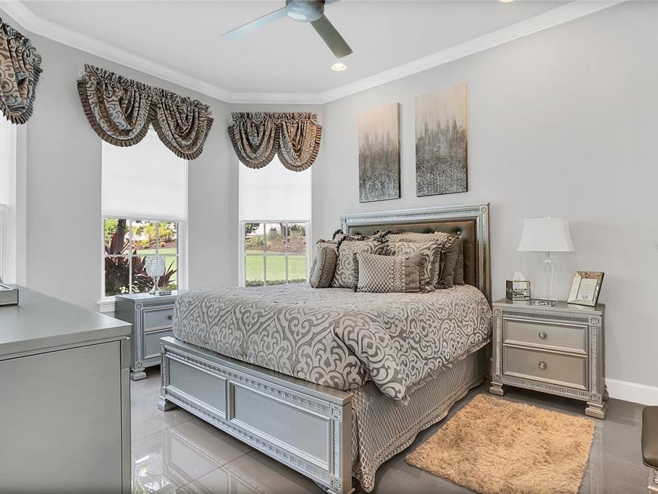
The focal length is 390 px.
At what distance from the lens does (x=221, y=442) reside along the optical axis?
2.23 metres

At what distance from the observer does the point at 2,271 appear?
9.70 ft

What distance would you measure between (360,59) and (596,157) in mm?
2285

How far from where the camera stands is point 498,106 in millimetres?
3462

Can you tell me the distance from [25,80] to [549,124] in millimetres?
4057

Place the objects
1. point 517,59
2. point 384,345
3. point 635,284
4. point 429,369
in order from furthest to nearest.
point 517,59 → point 635,284 → point 429,369 → point 384,345

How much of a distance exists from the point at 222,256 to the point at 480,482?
11.7 ft

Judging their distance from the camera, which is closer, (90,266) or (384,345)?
(384,345)

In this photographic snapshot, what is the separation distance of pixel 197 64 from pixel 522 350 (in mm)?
3985

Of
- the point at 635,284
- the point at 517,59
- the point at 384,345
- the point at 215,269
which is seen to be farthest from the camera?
the point at 215,269

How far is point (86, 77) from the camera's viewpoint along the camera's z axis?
3.35 meters

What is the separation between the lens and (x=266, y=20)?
2586 millimetres

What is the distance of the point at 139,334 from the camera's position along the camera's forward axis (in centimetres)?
340

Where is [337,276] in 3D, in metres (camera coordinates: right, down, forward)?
(0.07, 0.25, 3.25)

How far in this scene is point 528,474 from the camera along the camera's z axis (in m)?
1.87

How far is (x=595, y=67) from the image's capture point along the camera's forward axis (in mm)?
2991

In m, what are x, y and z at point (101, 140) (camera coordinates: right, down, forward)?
(-2.14, -1.00, 3.61)

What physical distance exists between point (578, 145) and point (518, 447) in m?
2.29

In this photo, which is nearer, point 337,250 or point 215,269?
point 337,250

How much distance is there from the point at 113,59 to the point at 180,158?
1084 mm

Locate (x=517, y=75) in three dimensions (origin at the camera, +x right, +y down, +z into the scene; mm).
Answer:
(1632, -1479, 3360)

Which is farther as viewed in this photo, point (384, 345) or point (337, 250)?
point (337, 250)

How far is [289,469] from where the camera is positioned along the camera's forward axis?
1.99 meters
